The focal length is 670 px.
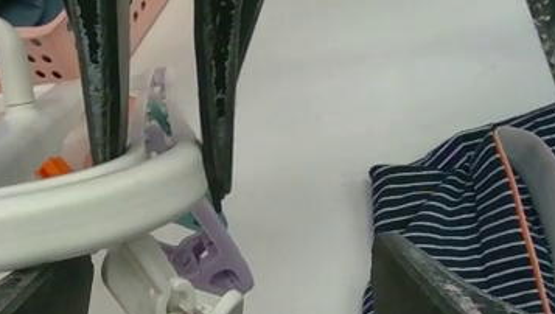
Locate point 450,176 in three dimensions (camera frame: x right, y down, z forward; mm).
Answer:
(94, 11, 375)

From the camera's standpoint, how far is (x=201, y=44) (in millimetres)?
133

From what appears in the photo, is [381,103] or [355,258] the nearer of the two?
[355,258]

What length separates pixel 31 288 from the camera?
10.7cm

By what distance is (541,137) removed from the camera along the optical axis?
0.376m

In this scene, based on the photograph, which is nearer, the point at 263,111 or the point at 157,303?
the point at 157,303

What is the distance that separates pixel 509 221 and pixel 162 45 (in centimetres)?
32.2

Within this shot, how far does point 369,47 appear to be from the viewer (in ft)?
1.611

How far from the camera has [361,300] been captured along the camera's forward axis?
350 millimetres

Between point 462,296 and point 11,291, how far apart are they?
71mm

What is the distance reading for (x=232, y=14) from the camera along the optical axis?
0.434 feet

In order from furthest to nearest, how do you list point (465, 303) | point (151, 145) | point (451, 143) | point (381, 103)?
point (381, 103)
point (451, 143)
point (151, 145)
point (465, 303)

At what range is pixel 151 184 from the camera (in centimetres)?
12.5

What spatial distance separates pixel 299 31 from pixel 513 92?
0.170m

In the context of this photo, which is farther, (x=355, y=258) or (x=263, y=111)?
(x=263, y=111)

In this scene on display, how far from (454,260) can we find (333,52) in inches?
8.22

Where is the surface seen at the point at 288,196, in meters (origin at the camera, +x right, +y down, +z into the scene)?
(0.006, 0.024, 0.409)

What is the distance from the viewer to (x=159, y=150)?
0.484 feet

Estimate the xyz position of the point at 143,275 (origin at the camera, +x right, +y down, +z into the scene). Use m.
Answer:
(-0.028, 0.025, 0.139)

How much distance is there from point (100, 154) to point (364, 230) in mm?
260

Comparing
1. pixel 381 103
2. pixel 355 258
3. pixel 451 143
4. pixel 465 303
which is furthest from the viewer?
pixel 381 103

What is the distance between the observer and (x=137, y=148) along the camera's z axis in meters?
0.147

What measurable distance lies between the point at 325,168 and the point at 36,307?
0.321m
